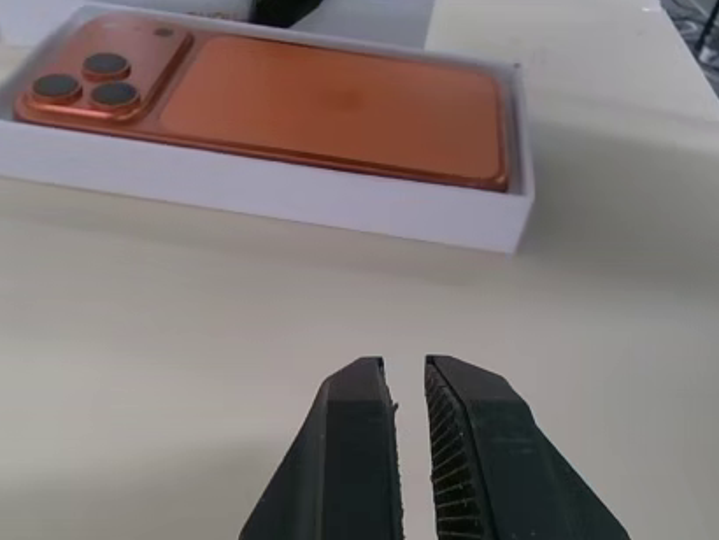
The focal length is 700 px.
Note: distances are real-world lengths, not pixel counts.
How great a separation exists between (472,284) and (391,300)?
0.082 ft

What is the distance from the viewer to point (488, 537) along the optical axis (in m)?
0.062

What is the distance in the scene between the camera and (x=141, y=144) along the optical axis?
19.8 cm

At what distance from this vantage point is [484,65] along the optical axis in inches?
10.32

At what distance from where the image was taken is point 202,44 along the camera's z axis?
24.2 cm

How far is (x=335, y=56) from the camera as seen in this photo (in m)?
0.250

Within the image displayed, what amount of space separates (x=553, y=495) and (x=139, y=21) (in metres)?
0.234

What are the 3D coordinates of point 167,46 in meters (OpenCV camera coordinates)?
(-0.065, -0.075, 0.236)

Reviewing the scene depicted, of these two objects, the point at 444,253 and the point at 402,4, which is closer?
the point at 444,253

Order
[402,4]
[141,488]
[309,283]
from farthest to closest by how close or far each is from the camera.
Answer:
[402,4] → [309,283] → [141,488]

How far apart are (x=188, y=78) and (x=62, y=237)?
2.72 inches

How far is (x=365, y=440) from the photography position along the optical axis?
2.84 inches

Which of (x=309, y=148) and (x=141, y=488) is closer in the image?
(x=141, y=488)

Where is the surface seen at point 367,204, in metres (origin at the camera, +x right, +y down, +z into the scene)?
(0.002, -0.019, 0.205)

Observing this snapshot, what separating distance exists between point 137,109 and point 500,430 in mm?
172

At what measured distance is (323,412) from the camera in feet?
0.250

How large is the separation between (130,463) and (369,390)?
0.085 meters

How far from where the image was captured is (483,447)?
6.7cm

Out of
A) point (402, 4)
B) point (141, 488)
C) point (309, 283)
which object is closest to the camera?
point (141, 488)

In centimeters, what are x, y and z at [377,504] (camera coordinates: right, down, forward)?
(0.2, 2.3, 6.8)

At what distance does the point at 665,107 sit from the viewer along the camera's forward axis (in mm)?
294

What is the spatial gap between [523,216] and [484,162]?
2.2 cm
